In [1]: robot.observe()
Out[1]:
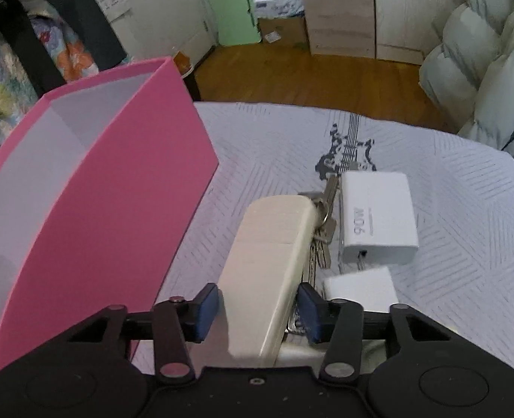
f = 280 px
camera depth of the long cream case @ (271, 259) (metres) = 0.136
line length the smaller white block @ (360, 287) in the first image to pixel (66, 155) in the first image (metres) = 0.338
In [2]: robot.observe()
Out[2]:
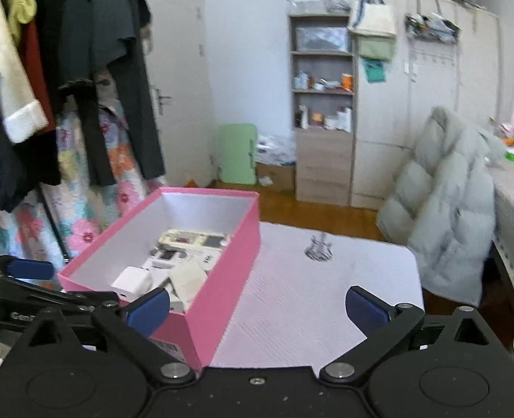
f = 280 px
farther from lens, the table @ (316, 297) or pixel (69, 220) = pixel (69, 220)
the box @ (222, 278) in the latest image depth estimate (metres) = 0.335
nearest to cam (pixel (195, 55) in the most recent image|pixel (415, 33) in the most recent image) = pixel (415, 33) in the most recent image
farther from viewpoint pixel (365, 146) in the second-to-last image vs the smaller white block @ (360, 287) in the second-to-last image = pixel (365, 146) in the second-to-last image
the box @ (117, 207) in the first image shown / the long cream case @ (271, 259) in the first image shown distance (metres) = 0.087
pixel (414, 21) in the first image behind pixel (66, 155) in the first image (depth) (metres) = 0.937
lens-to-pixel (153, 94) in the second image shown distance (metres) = 1.741
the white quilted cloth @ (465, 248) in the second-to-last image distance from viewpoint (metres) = 0.158
